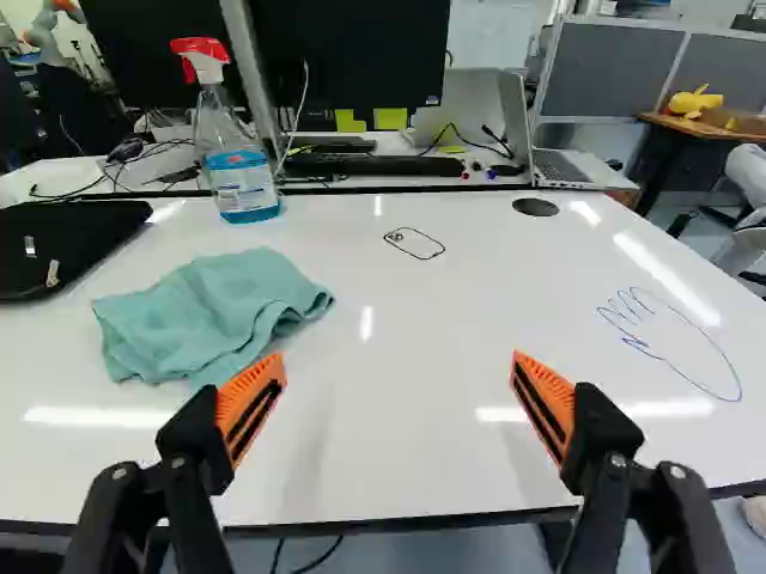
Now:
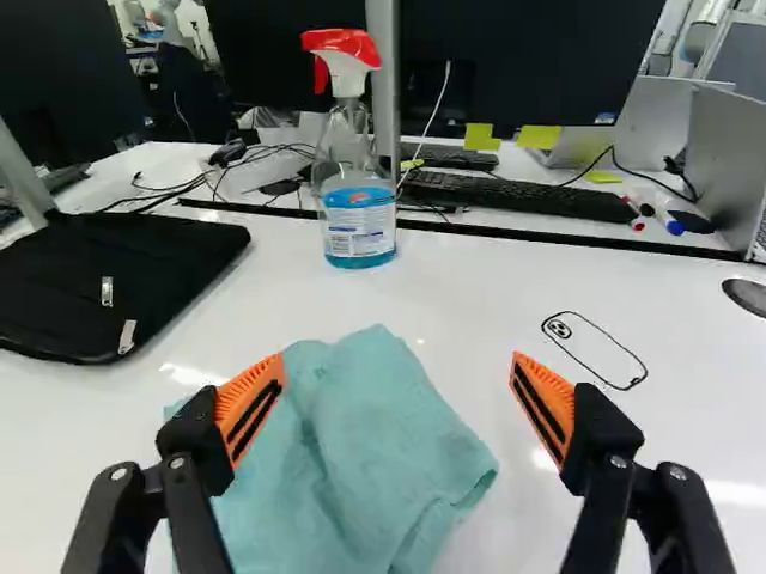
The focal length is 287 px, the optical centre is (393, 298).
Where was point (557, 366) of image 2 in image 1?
[387, 254]
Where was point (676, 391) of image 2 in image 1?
[460, 256]
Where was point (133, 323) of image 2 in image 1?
[56, 263]
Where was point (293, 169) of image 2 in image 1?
[190, 159]
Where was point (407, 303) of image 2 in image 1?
[287, 237]
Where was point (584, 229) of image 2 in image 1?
[429, 182]
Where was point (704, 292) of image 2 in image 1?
[499, 208]
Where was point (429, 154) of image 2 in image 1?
[318, 144]
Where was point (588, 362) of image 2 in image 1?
[408, 250]
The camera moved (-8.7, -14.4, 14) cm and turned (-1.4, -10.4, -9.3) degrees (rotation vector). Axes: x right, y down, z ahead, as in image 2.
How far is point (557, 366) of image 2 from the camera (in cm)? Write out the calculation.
Match in image 1: (387, 254)
Lens distortion: small
Without the rotation = (387, 254) rotated by (1.4, 10.4, 9.3) degrees = (447, 250)
Disparity in y = 250 - 366 = -116 px
Pixels from centre = 250 - 298 = -48 px
Depth = (focal length * move down - pixels from centre * move ahead) / disparity = (287 * (-14.4) - (-48) * 14) / (-116) = (-4132.8 - (-672)) / (-116) = -3460.8 / (-116) = 29.8 cm
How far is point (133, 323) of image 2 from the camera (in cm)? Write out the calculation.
Match in image 1: (56, 263)
Lens distortion: too large to triangulate
Depth: about 28.4 cm
